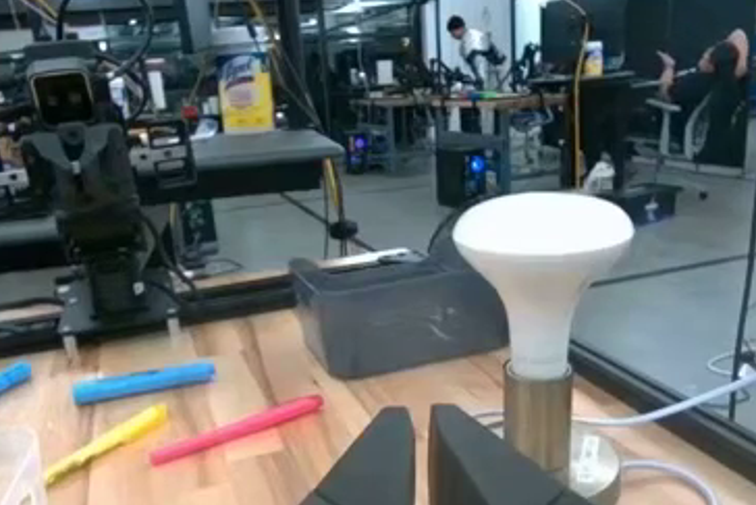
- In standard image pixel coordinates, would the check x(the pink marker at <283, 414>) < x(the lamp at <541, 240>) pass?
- yes
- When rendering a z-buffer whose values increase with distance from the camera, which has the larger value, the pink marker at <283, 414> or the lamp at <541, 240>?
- the pink marker
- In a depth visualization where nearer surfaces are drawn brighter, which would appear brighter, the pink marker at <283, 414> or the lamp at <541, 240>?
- the lamp
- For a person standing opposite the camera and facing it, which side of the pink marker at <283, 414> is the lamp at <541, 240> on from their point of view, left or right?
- left
